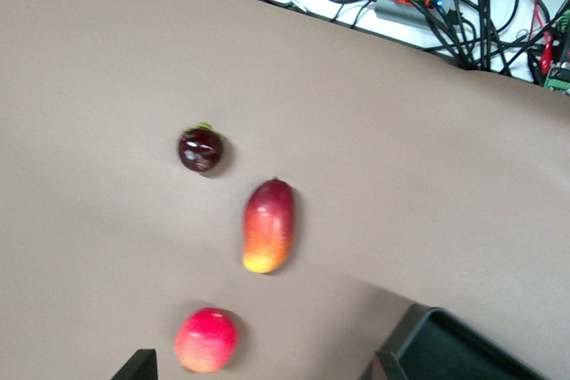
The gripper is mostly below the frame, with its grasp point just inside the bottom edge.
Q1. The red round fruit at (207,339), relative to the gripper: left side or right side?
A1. Left.

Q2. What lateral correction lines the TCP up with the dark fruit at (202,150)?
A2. Left by 102 mm.

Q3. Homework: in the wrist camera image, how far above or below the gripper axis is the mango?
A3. Up by 43 mm.

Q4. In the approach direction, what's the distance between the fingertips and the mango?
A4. 293 mm.

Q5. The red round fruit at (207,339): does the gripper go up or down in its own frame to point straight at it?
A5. Down.

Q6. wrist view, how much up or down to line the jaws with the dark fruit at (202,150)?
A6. Up by 140 mm.

